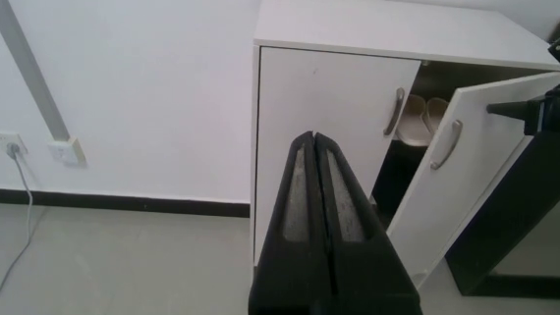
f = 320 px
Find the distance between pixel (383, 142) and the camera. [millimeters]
Estimated at 559mm.

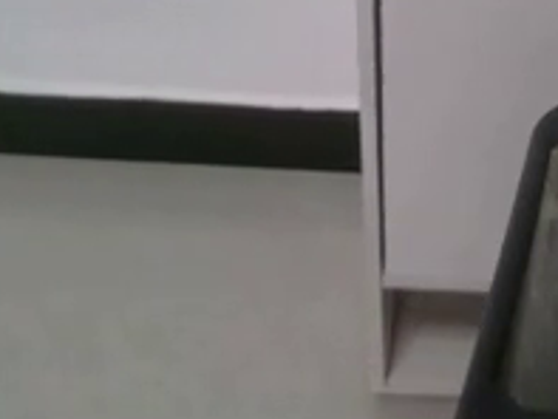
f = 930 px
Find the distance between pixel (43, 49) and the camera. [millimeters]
Estimated at 858mm.

